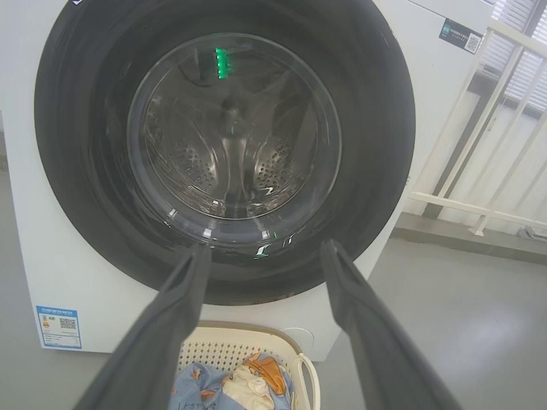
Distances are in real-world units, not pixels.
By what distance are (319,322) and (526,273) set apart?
4.525 ft

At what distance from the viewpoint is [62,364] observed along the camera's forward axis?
19.83 inches

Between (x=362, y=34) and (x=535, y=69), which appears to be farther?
(x=535, y=69)

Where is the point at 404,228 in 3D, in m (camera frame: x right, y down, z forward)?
(0.638, 0.113, 1.359)

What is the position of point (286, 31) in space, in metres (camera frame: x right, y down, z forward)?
(0.015, -0.192, 0.302)

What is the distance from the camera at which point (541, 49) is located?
1.009m

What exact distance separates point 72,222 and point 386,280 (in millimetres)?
986

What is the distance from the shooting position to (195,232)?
0.438 m

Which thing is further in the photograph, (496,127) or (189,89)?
(496,127)

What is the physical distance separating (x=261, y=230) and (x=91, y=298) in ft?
1.000

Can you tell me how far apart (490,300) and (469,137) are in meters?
0.729

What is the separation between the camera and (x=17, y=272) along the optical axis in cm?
65.2

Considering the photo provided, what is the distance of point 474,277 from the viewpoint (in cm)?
119.9

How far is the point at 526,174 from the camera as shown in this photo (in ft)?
4.279

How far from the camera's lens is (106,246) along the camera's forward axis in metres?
0.385

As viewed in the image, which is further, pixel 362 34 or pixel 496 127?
pixel 496 127

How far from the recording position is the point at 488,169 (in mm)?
1311

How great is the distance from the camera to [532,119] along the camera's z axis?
117.9 cm

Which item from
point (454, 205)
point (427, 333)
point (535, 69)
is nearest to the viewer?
point (427, 333)

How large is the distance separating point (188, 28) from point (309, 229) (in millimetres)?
306

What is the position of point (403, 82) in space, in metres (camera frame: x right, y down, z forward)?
(0.153, -0.144, 0.322)

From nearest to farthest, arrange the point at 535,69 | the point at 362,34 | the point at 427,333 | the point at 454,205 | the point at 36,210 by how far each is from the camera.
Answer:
1. the point at 362,34
2. the point at 36,210
3. the point at 427,333
4. the point at 535,69
5. the point at 454,205

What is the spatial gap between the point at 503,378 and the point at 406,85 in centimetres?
87.4
